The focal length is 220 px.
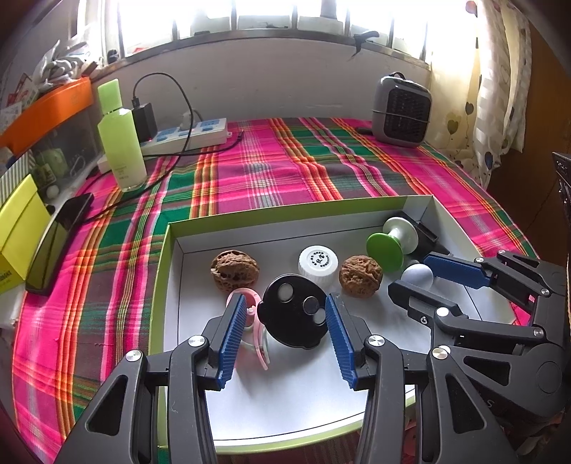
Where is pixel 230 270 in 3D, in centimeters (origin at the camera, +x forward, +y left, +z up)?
(13.2, 3.4, -1.7)

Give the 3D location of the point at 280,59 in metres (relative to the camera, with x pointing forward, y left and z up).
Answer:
(0.380, 0.012, 0.424)

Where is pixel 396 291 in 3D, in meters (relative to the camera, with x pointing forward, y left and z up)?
(0.130, -0.073, -0.032)

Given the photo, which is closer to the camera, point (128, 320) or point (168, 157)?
point (128, 320)

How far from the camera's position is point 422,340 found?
0.122 m

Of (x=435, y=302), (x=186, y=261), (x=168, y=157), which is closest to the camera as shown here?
(x=435, y=302)

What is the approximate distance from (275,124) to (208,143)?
0.147 meters

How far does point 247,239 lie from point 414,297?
0.128m

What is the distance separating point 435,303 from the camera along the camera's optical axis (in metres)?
0.100

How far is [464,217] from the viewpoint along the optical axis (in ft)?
0.711

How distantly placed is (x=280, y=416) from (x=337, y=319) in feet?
0.222

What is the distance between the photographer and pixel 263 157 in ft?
0.930

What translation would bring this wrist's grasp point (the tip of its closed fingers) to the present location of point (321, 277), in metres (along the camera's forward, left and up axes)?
(0.008, -0.023, 0.012)

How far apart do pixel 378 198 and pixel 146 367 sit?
18.9 centimetres

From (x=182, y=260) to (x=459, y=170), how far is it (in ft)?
1.579

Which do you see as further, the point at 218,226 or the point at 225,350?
the point at 218,226

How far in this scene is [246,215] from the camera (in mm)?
156

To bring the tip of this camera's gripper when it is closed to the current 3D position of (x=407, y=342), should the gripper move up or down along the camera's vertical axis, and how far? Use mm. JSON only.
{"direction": "down", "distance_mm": 34}

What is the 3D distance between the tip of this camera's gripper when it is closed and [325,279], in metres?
0.030

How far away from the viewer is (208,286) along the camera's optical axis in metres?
0.151

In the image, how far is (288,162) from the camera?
0.275 m

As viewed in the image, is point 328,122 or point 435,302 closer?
point 435,302

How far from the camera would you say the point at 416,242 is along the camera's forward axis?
0.151m

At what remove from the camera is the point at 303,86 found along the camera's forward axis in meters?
0.439

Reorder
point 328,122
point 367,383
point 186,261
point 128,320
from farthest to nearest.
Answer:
point 328,122 → point 186,261 → point 128,320 → point 367,383

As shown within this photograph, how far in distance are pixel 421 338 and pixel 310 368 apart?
0.083 metres

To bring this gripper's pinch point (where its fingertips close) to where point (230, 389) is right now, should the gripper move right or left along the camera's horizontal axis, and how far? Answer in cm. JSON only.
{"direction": "left", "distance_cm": 3.2}
